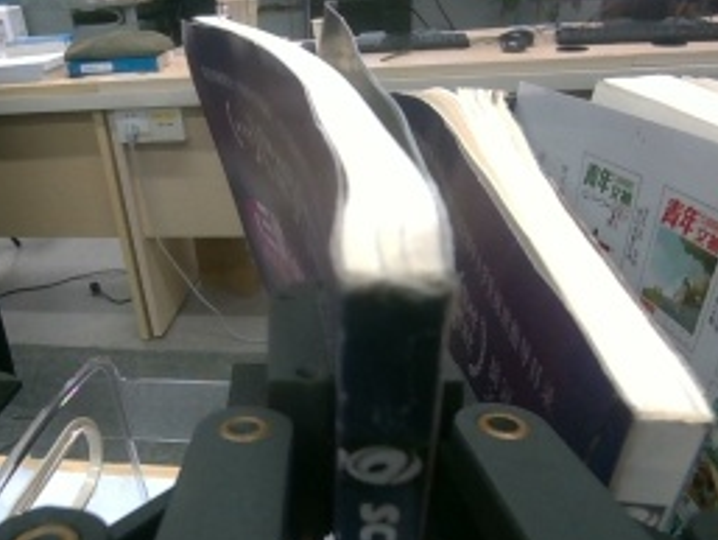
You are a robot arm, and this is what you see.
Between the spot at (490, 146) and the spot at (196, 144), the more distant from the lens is the spot at (196, 144).
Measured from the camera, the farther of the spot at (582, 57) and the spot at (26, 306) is the spot at (26, 306).
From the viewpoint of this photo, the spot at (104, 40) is 5 ft away.
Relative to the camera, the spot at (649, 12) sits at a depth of 6 ft.
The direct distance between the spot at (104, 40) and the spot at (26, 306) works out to 3 ft.
